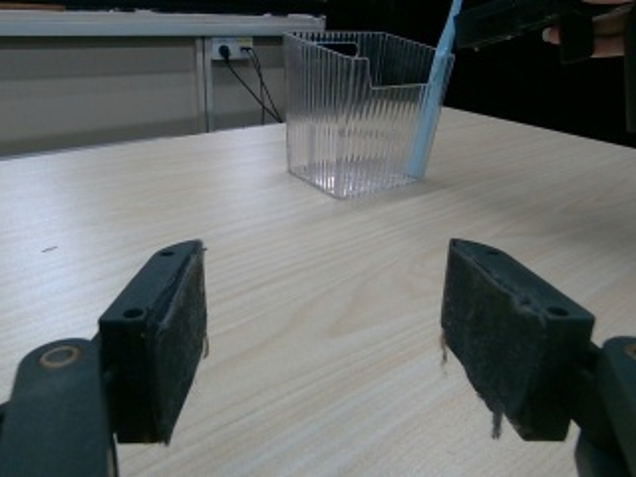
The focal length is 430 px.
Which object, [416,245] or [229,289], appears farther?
[416,245]

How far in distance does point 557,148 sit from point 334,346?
45.3cm

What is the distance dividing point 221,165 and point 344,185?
12.7 centimetres

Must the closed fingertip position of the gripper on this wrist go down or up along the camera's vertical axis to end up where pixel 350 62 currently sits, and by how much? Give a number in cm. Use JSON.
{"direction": "up", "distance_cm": 12.3}

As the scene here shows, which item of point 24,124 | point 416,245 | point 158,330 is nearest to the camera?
point 158,330

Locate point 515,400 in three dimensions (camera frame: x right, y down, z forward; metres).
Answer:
(0.034, 0.028, 0.076)

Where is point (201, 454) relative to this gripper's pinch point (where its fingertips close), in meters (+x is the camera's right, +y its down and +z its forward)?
(-0.042, 0.064, 0.027)

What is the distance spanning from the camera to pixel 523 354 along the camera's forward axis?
0.074 m

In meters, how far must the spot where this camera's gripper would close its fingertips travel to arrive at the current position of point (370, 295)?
0.121

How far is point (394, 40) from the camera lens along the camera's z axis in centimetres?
37.9

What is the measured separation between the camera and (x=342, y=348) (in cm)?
19.2

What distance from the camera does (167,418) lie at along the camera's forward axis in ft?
0.234

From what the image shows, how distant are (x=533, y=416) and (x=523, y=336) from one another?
0.013 metres

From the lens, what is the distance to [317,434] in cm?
15.2

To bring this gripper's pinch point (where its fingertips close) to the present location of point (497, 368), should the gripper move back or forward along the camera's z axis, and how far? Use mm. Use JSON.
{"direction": "back", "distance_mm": 32}

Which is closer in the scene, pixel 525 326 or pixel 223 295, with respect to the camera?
pixel 525 326

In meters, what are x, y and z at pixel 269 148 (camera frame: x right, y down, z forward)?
(-0.052, -0.095, 0.452)

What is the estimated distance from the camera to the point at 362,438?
15.2 centimetres

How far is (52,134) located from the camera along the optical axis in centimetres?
130.7

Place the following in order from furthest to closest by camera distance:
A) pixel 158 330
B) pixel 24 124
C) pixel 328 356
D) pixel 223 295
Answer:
pixel 24 124 > pixel 223 295 > pixel 328 356 > pixel 158 330

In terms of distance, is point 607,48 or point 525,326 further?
point 607,48

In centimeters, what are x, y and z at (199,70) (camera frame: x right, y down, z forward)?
(-41.3, -58.4, 147.5)

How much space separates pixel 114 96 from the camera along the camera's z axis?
4.469ft

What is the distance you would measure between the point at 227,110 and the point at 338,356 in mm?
1553

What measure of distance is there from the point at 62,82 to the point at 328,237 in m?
1.338

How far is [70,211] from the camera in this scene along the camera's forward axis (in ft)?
0.951

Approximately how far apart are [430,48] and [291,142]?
0.135 meters
